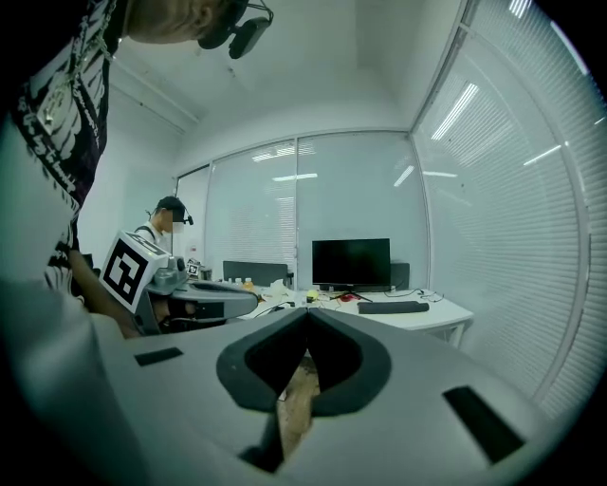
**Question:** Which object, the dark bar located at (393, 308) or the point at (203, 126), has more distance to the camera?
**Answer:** the point at (203, 126)

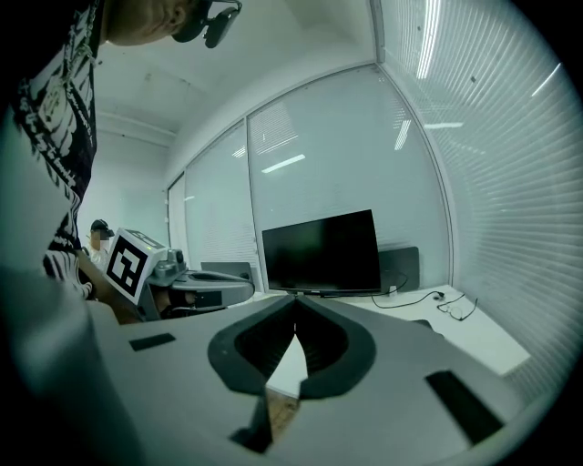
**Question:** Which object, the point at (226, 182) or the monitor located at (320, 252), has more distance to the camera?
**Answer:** the point at (226, 182)

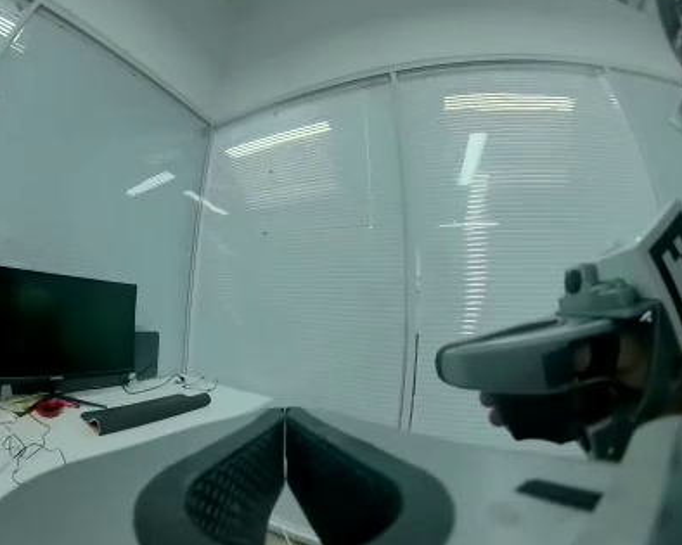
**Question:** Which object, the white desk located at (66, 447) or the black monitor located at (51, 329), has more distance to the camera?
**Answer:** the black monitor

